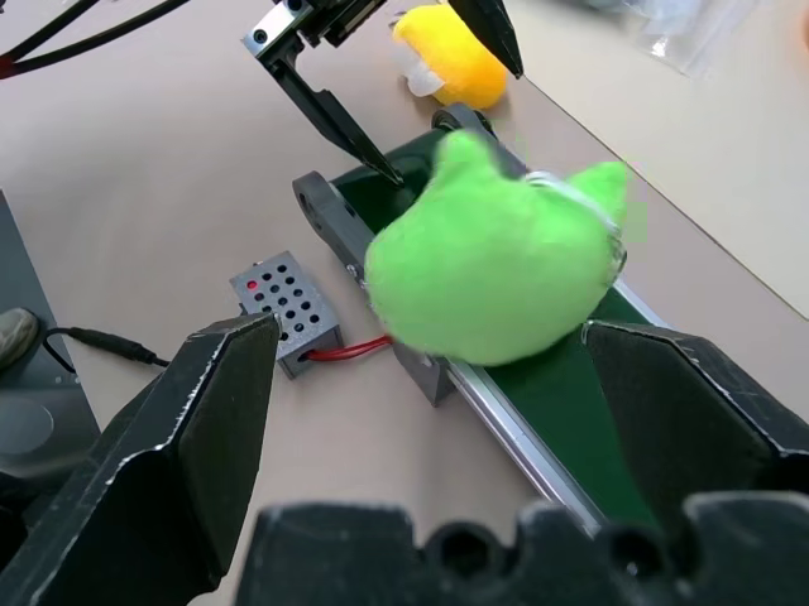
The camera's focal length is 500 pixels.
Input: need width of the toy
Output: Roughly 9.3 centimetres
